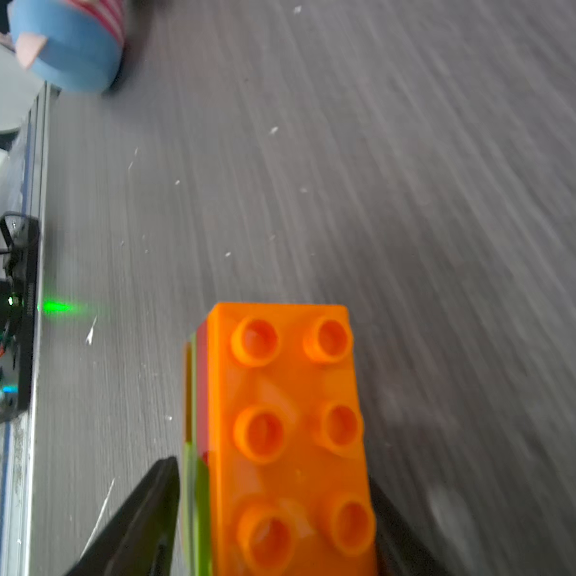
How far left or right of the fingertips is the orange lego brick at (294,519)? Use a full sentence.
Taken left-right from the claw, the orange lego brick at (294,519) is located 0.5 cm right.
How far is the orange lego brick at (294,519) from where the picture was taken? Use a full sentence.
The camera depth at the orange lego brick at (294,519) is 6.0 cm.
